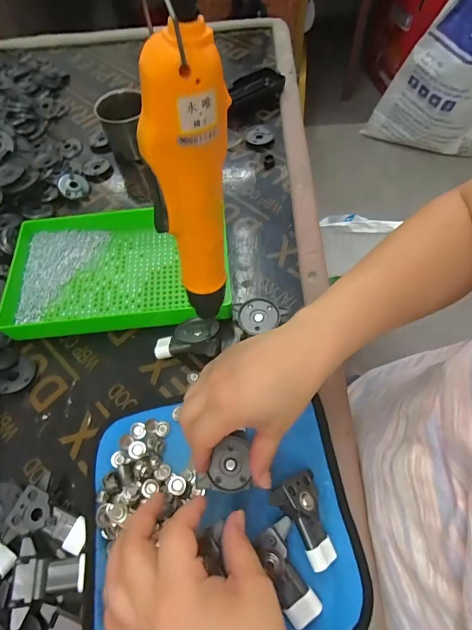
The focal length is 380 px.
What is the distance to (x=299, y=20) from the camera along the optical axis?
4.008ft

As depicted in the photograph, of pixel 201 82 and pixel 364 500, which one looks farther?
pixel 364 500

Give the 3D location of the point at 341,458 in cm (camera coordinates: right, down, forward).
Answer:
(9.3, 12.6, 33.5)

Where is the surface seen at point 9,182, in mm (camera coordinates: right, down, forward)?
(-289, -169, 488)

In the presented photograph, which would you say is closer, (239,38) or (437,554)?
(437,554)

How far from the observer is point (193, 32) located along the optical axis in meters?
0.156

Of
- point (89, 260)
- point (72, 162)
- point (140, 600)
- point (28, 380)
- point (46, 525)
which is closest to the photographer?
point (140, 600)

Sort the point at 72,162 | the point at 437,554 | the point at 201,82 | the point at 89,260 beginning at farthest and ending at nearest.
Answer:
the point at 72,162 > the point at 89,260 > the point at 437,554 > the point at 201,82

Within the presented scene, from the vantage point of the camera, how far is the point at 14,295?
42.6 centimetres

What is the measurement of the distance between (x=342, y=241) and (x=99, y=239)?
0.457 m

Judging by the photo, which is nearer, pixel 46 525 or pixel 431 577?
pixel 431 577

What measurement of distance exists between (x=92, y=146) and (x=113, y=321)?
327 mm

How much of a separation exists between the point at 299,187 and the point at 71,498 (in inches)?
16.96

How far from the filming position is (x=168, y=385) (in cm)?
38.4

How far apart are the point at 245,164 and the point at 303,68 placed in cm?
114.5

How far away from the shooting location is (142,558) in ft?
0.741

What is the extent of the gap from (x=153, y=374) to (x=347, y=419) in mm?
195

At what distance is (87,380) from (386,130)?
6.255 feet

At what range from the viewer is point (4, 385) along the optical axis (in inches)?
15.24

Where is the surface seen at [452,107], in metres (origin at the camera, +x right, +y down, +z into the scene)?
(0.900, -0.865, 1.593)

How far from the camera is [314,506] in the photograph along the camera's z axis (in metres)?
0.301

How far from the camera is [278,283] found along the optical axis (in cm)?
44.0

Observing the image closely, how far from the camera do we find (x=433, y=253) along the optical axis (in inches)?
11.71
